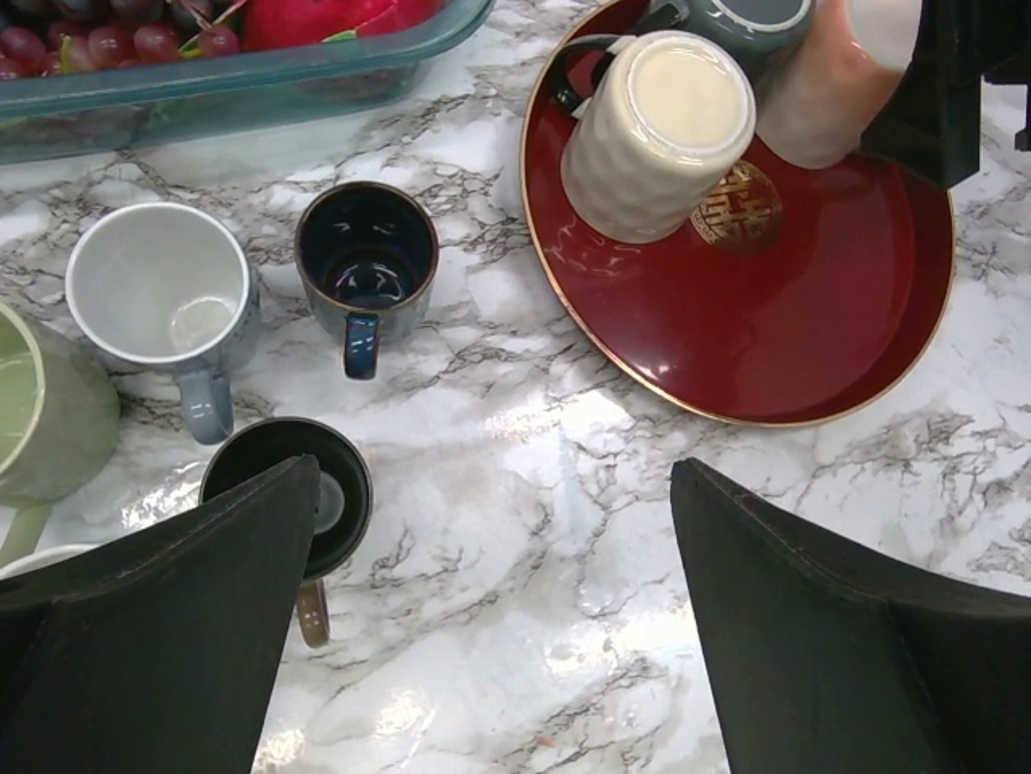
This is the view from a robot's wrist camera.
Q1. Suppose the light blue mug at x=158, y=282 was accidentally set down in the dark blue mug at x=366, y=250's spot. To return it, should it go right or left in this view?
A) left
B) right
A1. A

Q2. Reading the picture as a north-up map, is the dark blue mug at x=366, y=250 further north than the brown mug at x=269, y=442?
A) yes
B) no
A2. A

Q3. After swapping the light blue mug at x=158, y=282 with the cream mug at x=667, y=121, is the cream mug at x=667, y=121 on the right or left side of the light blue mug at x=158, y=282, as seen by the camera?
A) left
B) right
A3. A

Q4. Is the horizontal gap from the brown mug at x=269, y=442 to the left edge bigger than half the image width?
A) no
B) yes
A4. A

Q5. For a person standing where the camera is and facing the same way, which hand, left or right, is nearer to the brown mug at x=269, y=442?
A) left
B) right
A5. A

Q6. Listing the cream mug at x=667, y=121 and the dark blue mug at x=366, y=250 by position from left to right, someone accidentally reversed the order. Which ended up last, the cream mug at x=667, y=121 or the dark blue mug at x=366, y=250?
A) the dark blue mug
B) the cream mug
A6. A

